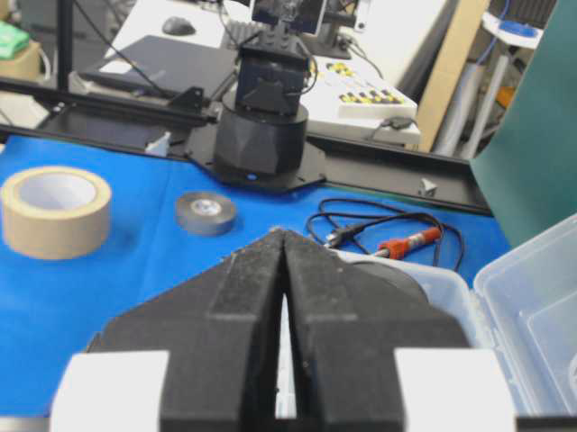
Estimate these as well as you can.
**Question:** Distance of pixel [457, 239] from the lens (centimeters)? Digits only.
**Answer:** 71.5

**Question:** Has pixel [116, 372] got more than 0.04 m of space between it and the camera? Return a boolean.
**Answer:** true

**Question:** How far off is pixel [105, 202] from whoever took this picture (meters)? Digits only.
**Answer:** 0.596

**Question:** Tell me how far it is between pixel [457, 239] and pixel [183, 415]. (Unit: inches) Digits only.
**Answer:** 26.6

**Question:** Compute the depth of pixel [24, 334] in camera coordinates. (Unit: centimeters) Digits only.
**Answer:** 50.1

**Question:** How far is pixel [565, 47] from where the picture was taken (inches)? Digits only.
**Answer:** 25.0

